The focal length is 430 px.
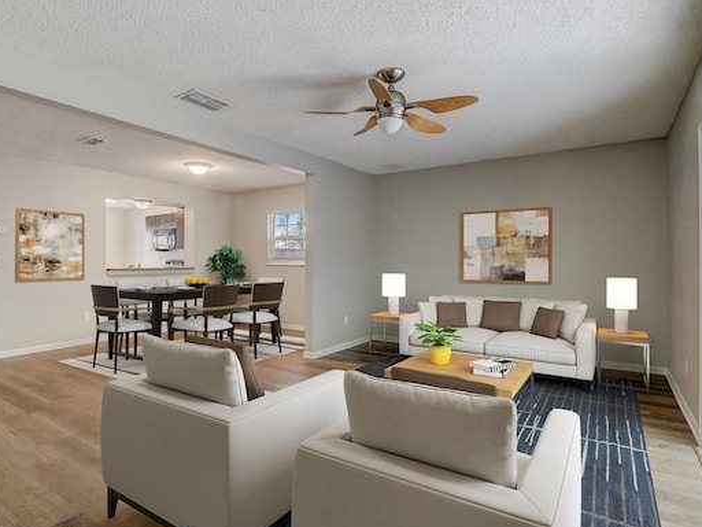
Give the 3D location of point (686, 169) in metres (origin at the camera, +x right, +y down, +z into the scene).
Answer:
(2.66, -0.75, 3.62)

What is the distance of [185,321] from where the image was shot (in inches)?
193

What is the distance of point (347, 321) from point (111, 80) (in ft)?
13.3

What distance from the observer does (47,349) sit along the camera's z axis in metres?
5.46

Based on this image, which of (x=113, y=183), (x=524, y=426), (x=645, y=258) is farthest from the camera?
(x=113, y=183)

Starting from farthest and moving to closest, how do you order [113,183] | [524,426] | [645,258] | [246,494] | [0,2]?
[113,183]
[645,258]
[524,426]
[0,2]
[246,494]

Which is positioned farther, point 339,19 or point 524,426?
point 524,426

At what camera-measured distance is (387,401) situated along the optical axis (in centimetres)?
131

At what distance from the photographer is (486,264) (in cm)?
578

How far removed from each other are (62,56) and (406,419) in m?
3.16

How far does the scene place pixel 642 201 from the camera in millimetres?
4928

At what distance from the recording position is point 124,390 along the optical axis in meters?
1.86

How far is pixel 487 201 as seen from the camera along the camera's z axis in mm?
5768

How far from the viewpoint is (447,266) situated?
6.07 metres

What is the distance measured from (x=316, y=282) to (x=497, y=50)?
3.29m

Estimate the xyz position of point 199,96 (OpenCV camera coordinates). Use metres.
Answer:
(-1.25, -1.37, 3.46)

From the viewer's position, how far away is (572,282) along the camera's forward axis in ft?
17.3

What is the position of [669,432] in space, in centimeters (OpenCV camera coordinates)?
(225, 120, 319)

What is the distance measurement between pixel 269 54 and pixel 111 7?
3.11 feet

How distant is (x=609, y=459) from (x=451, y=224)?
3.73 metres

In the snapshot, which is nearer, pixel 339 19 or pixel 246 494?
pixel 246 494

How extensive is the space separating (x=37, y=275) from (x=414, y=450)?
6080 mm

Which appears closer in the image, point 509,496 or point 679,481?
point 509,496
